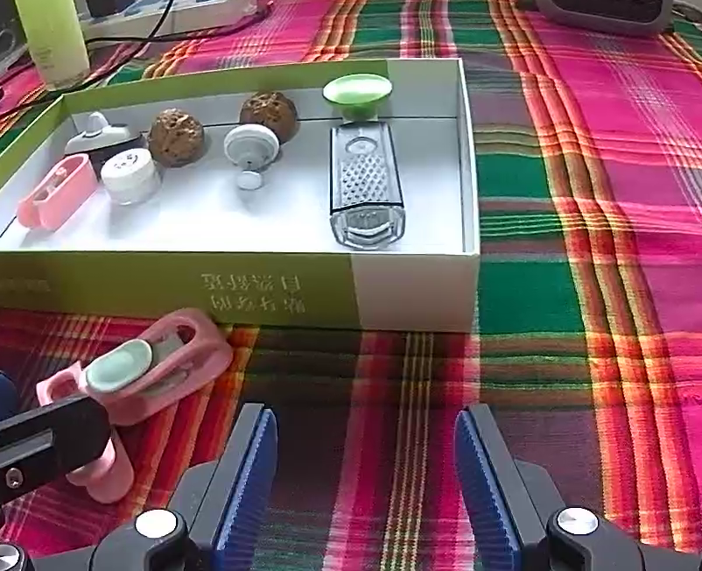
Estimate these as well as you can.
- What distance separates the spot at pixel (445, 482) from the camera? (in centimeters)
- Roughly 14.3 centimeters.
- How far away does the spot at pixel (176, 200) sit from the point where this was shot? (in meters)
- Depth: 0.248 meters.
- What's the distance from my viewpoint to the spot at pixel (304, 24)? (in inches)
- About 16.4 inches.
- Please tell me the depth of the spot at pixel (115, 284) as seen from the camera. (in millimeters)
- Around 181 millimeters.
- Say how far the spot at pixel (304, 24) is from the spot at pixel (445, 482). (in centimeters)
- ~39.3 centimeters
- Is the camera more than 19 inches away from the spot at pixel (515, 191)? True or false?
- False.
